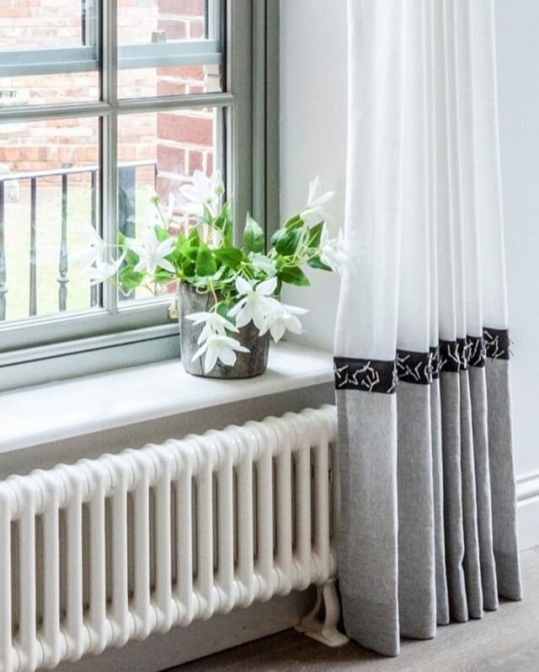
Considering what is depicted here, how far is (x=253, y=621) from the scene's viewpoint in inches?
161

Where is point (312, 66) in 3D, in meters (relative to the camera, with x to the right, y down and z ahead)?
(0.09, -0.59, 4.13)

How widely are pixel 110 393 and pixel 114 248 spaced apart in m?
0.37

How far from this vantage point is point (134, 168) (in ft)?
12.9

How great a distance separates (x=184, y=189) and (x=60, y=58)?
38 centimetres

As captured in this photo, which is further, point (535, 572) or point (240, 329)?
point (535, 572)

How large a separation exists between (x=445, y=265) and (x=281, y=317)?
0.43 m

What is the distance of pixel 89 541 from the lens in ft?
11.7

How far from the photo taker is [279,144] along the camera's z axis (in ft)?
14.0

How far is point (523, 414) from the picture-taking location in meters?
4.68

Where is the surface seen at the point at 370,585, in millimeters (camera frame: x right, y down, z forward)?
(210, 521, 3930)

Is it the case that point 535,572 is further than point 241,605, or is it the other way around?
point 535,572

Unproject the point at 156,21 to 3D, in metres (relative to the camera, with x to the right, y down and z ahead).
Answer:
(-0.24, -0.65, 3.92)

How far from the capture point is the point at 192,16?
402 centimetres

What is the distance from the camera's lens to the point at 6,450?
3.30m

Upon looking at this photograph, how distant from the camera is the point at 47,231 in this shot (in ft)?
12.5

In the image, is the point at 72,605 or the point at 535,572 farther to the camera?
the point at 535,572

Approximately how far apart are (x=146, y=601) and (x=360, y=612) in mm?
603

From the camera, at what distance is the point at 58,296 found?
3864 mm

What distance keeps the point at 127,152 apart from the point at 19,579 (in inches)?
38.2

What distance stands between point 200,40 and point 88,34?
0.35 m
